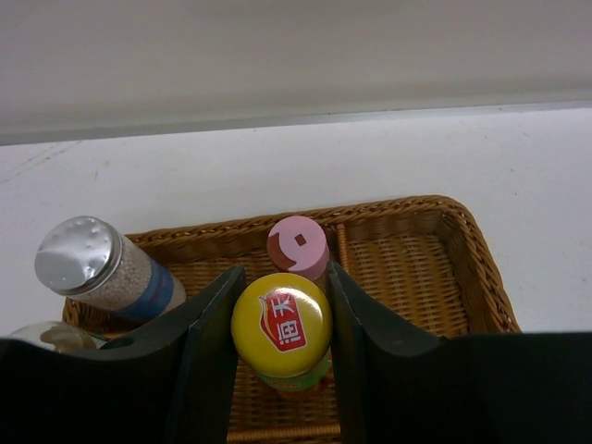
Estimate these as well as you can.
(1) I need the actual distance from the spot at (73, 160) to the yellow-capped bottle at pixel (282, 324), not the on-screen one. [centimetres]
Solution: about 53.6 cm
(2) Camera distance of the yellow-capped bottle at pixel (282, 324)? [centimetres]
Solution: about 10.4 cm
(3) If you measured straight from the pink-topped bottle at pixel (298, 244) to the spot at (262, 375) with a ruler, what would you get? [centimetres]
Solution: about 18.1 cm
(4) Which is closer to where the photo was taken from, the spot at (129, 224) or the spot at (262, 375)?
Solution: the spot at (262, 375)
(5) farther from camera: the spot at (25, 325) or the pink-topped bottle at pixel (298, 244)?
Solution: the spot at (25, 325)
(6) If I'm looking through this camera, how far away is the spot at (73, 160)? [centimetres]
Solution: about 51.8 cm
